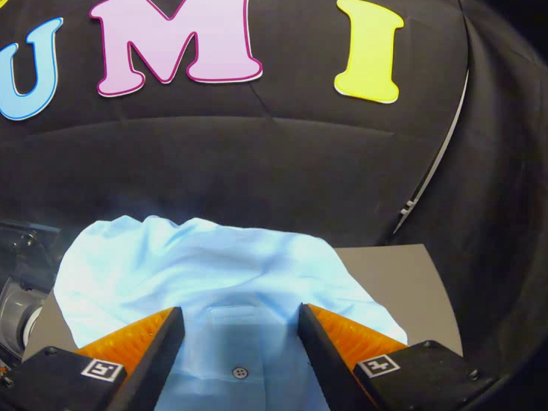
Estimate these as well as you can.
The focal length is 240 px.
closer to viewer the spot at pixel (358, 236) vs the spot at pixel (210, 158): the spot at pixel (210, 158)
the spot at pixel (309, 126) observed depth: 0.49 m
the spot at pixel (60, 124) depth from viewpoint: 0.40 m
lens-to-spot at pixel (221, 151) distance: 0.52 m
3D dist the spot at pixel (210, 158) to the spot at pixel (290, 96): 0.23 m
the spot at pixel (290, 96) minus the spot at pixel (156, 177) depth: -0.10 m
